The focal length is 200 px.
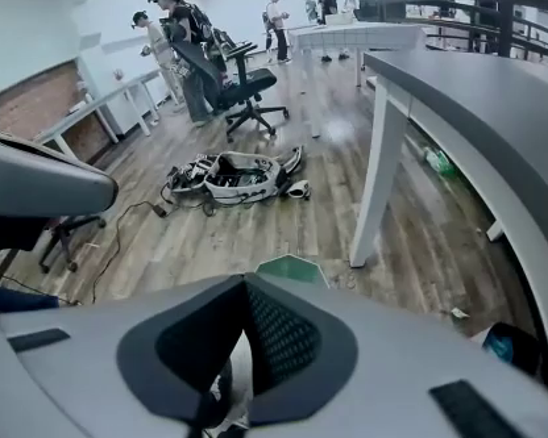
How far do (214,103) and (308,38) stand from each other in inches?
34.32

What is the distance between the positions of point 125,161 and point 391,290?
99.74 inches

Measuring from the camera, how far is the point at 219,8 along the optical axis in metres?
3.197

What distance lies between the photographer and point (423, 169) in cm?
100.2

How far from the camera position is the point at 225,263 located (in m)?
0.899

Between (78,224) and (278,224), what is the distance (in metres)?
1.460

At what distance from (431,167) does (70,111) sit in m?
3.572

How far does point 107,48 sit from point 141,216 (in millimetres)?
2985

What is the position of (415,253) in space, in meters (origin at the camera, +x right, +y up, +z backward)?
(0.576, -0.160, -0.762)

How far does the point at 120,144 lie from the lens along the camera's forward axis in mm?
2230

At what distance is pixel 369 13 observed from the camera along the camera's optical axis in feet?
5.740

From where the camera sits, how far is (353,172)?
1.094 meters

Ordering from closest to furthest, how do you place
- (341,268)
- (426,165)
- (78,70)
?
1. (341,268)
2. (426,165)
3. (78,70)

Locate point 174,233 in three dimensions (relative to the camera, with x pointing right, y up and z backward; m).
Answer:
(-0.554, -0.098, -1.057)

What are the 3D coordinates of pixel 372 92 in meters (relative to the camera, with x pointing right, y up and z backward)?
(1.058, 1.237, -1.711)

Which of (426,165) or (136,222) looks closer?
(426,165)

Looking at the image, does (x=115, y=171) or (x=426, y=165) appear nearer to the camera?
(x=426, y=165)

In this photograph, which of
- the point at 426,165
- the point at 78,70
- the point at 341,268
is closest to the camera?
the point at 341,268

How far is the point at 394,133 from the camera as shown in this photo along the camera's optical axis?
0.342 meters

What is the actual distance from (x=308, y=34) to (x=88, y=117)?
2.901 metres

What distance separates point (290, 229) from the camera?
95.4 centimetres

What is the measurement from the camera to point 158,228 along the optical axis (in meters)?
1.102

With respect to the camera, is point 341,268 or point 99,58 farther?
point 99,58
